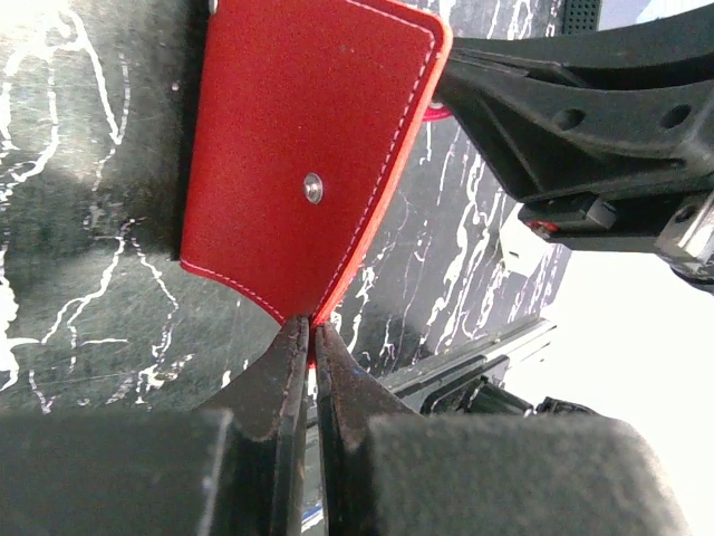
What's the depth to the small metal snap stud at (312, 189) in m? Roughly is fine. Leave out the unit.

0.14

i need the depth for point (50, 270)
Give it in m. Roughly is fine. Leave out the unit.

0.14

Seen from the camera, which is farther off, point (46, 474) or point (25, 25)?

point (25, 25)

What depth does the camera see point (695, 217) at in m? Roughly is fine. Leave out the unit.

0.15

How much distance lies between the small metal snap stud at (312, 189) and point (50, 270), point to point in m? Roughly is fine. Leave out the unit.

0.09

Report the depth value at point (3, 61). Give it in m. Roughly is fine. Leave out the unit.

0.11

